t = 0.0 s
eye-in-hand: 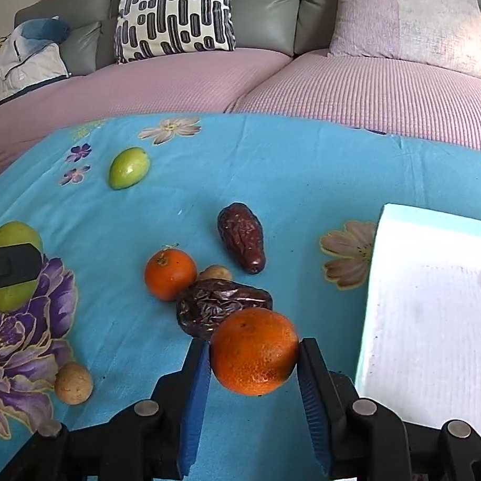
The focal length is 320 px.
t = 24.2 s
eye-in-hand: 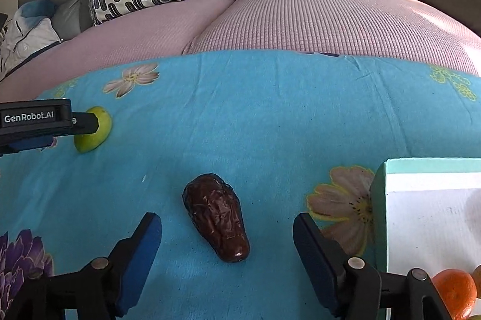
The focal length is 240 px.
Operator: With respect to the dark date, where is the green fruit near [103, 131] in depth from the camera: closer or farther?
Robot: farther
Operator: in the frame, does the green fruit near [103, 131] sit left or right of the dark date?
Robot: left
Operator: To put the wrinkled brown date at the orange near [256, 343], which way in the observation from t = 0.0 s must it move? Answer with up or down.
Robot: down
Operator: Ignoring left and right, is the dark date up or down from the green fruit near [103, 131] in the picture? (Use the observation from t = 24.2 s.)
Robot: down
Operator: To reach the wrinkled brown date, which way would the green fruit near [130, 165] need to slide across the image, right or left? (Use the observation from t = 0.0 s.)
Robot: right
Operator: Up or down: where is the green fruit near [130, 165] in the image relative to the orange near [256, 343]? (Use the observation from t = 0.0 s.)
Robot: up
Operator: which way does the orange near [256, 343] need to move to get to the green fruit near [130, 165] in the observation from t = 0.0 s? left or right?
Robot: left
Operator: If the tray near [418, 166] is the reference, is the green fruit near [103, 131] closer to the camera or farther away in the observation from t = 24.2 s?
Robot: farther
